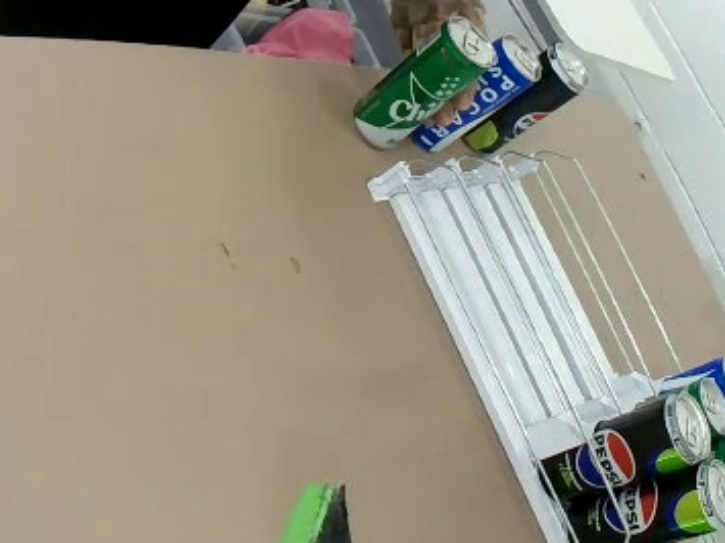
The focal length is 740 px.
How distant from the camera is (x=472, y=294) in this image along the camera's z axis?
2.076ft

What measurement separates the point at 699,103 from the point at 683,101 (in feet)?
0.161

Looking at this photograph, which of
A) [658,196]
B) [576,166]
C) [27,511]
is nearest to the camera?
[27,511]

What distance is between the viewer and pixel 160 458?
395mm

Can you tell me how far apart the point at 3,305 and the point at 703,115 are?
191.0cm

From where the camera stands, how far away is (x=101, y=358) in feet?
1.301

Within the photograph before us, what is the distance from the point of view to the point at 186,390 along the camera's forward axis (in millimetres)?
425

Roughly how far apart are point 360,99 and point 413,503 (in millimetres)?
360

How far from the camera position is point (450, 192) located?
68.0cm

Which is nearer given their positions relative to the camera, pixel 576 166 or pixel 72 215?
pixel 72 215

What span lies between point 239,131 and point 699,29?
171.3 cm

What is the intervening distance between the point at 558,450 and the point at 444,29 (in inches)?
13.64

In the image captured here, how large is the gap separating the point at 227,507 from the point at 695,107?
184.8cm

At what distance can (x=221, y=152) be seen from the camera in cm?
52.2

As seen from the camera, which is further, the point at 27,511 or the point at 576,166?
the point at 576,166

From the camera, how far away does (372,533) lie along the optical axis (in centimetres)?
46.7

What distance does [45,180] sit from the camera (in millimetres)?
417

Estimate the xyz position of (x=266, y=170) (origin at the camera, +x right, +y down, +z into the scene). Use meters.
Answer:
(-0.072, -0.075, 0.544)

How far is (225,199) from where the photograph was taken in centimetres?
50.6

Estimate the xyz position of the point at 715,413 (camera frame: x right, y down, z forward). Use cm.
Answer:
(29.0, 11.9, 55.7)

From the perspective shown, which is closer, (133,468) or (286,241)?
(133,468)

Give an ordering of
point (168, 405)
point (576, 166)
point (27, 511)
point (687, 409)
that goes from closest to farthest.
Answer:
point (27, 511), point (168, 405), point (687, 409), point (576, 166)

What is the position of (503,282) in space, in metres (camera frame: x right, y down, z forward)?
(0.129, 0.010, 0.674)
